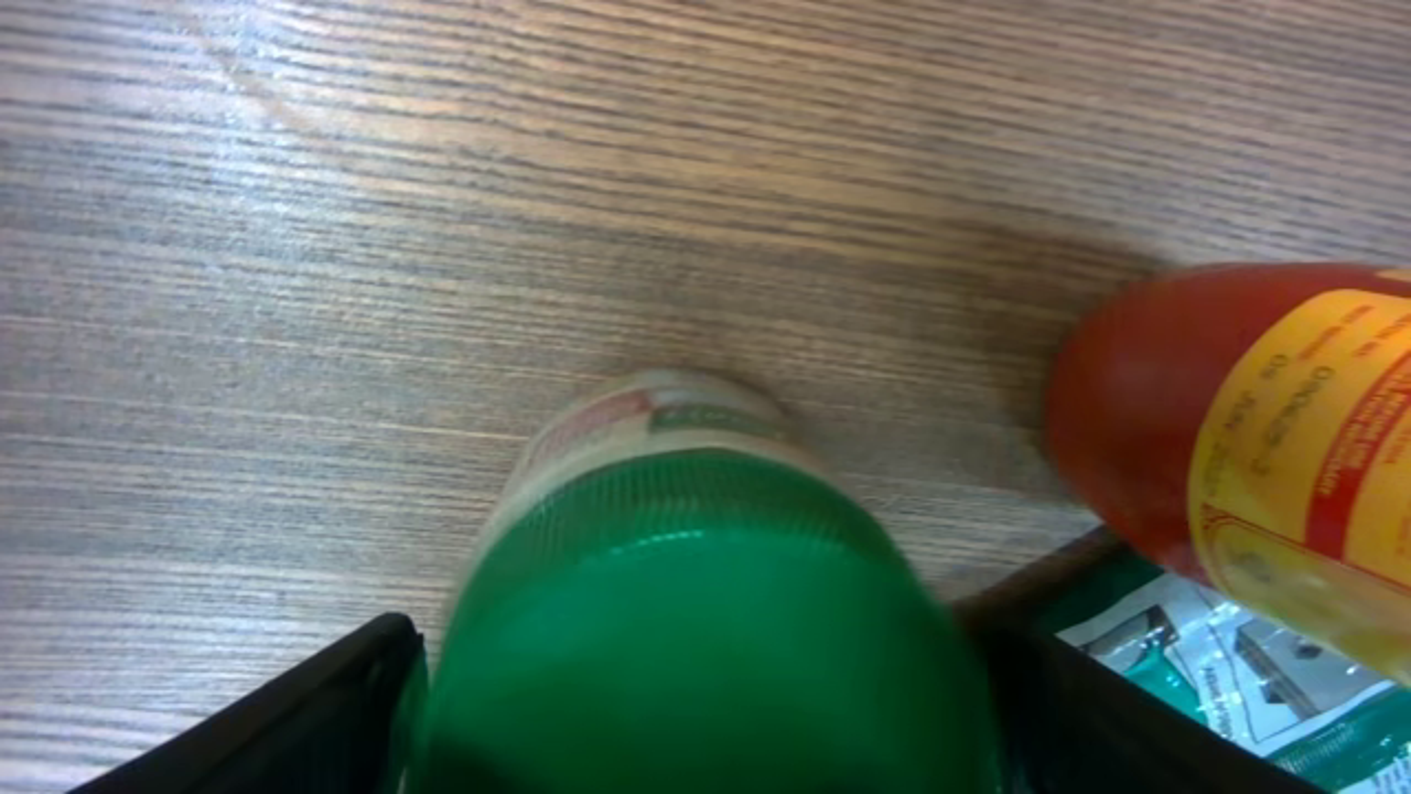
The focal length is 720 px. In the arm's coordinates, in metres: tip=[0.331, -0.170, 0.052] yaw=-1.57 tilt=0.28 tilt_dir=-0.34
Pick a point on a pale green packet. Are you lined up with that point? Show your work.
Pale green packet: at (1271, 691)
Going straight down, the gripper lands at: (700, 652)
Error right in the picture ≈ 0.135 m
Error up in the picture ≈ -0.044 m
Picture right, in the arm's axes = (cos(yaw), sin(yaw)) = (cos(-1.57), sin(-1.57)) = (0.001, -1.000)
Picture up, in the arm's axes = (-sin(yaw), cos(yaw)) = (1.000, 0.001)
Move = error right · picture right + error up · picture up = 0.135 · (0.001, -1.000) + (-0.044) · (1.000, 0.001) = (-0.044, -0.135) m
New position = tip + move = (0.331, -0.170) + (-0.044, -0.135) = (0.287, -0.305) m
Distance to move = √((-0.044)² + (-0.135)²) = 0.142 m
Lined up (within 0.02 m)? 0.142 ≥ 0.02, so no
